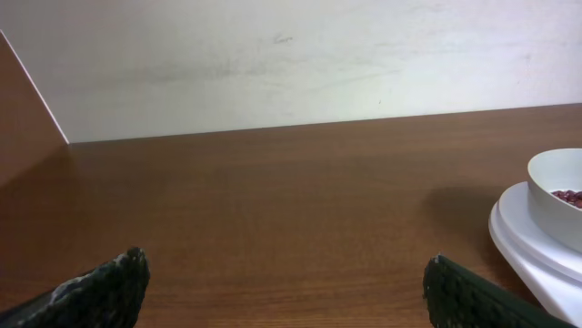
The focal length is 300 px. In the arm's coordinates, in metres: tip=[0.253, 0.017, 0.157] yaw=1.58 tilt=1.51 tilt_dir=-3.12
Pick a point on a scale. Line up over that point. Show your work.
Scale: pixel (527, 246)
Spot straight below the gripper: below the image
Error right in the image ≈ 0.193 m
Error up in the image ≈ 0.123 m
Image right, in the arm's axes = (cos(yaw), sin(yaw)) = (cos(1.58), sin(1.58)) = (-0.009, 1.000)
Image up, in the arm's axes = (-sin(yaw), cos(yaw)) = (-1.000, -0.009)
Move = error right · image right + error up · image up = 0.193 · (-0.009, 1.000) + 0.123 · (-1.000, -0.009) = (-0.125, 0.192) m
Target = tip + move = (0.253, 0.017) + (-0.125, 0.192) = (0.128, 0.209) m
Length of the move = √((-0.125)² + 0.192²) = 0.229 m
Lined up to begin with (within 0.02 m)? 0.229 ≥ 0.02, so no
